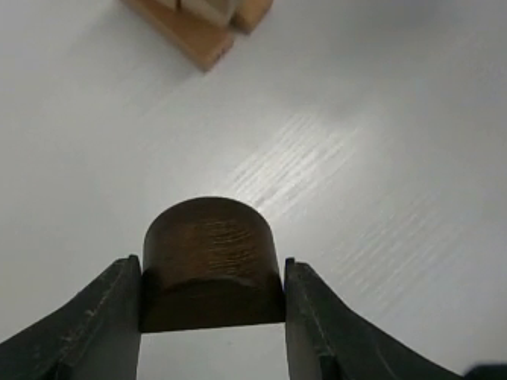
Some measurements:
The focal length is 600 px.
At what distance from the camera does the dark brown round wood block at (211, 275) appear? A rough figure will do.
13 centimetres

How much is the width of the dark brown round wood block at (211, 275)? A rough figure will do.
3 centimetres

